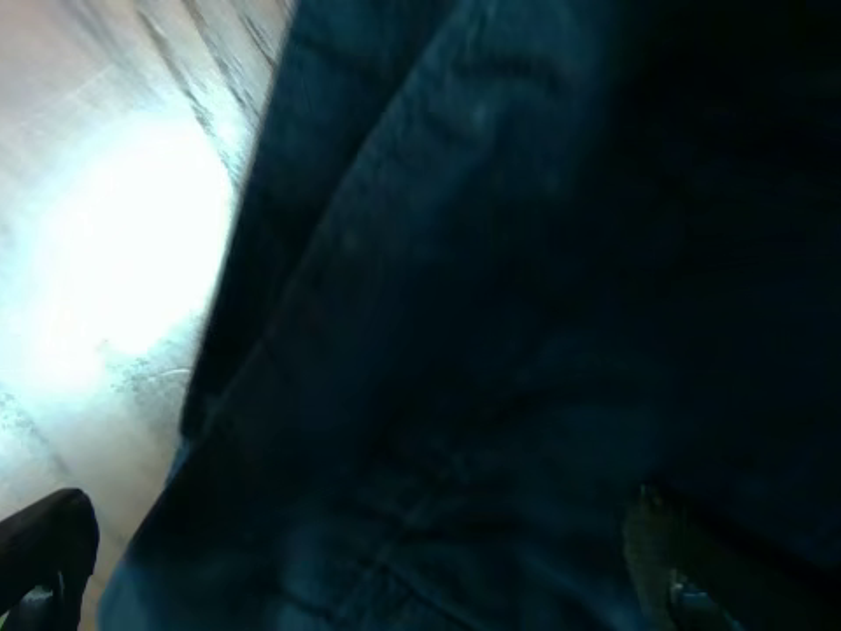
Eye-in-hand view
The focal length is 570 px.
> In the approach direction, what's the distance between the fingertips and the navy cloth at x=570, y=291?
2.2cm
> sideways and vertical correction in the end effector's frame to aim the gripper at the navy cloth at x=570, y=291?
right 3.8cm, up 3.2cm
